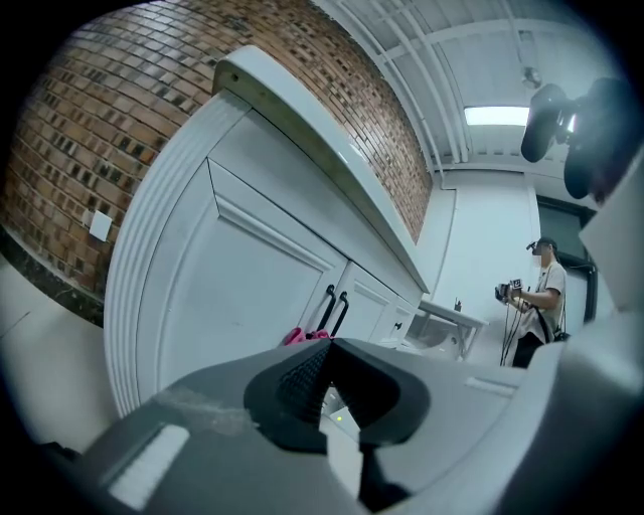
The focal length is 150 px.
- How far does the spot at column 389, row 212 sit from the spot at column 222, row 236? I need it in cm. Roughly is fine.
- approx 29 cm
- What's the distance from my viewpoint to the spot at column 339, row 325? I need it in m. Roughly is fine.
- It's about 0.29 m away.
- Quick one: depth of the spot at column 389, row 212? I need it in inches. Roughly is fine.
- Its depth is about 11 in.
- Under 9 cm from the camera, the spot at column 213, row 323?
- no
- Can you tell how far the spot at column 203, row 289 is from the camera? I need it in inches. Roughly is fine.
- Depth: 6 in.
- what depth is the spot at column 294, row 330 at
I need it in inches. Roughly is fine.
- Roughly 10 in.
